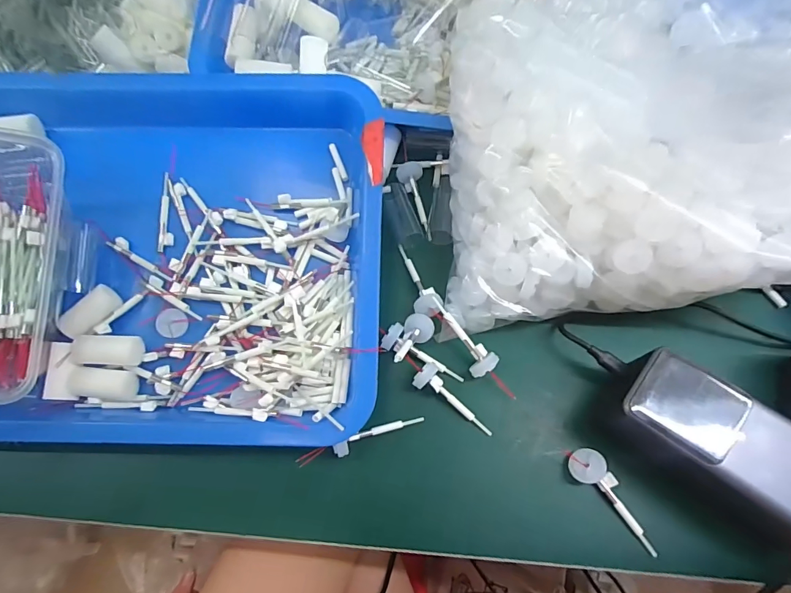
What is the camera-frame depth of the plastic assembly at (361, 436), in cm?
28.7
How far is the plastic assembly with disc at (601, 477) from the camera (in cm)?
27.1
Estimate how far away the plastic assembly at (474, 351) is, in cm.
29.8
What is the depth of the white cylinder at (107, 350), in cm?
29.8
